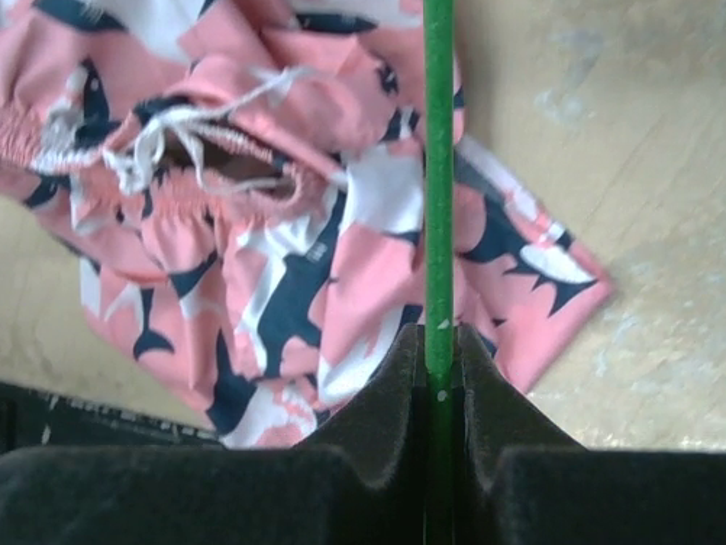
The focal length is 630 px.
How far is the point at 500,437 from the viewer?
0.08 meters

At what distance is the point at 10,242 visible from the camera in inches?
21.72

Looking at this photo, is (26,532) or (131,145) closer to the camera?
(26,532)

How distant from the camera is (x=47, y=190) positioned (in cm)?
40.1

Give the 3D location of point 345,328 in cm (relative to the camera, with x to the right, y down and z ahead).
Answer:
(-0.8, 3.0, 33.9)

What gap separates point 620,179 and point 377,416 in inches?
12.09

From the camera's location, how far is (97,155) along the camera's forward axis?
0.34 meters

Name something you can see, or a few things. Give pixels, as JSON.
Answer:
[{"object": "green bar", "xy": [439, 129]}]

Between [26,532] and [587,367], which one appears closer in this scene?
[26,532]

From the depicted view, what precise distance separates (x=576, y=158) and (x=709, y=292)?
0.11m

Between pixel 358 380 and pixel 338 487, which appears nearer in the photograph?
pixel 338 487

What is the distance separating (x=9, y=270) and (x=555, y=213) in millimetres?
446

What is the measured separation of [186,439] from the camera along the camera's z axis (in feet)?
1.60

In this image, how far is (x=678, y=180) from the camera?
33.5 cm

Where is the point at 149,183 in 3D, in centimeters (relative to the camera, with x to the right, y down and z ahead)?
(-11.4, -4.8, 35.9)

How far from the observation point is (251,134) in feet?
1.00

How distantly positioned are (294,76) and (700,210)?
0.755 feet

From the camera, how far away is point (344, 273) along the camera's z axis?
32.9 centimetres
